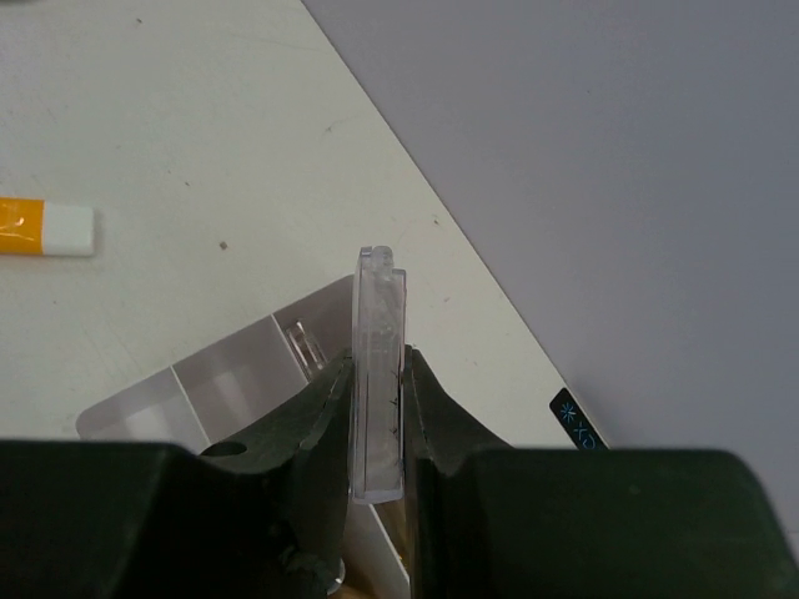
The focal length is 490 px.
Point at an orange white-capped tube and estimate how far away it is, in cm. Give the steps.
Pixel: (40, 227)
Opposite edges: (45, 255), (48, 202)
Span in the image = sqrt((48 - 45)^2 + (255 - 202)^2) = 53 px
Real span ≈ 3.4 cm
Distance from the camera = focal length * real span / span in the image = 490 * 3.4 / 53 = 31.4 cm
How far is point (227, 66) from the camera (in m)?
0.427
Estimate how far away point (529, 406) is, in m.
0.464
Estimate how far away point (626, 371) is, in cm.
44.2
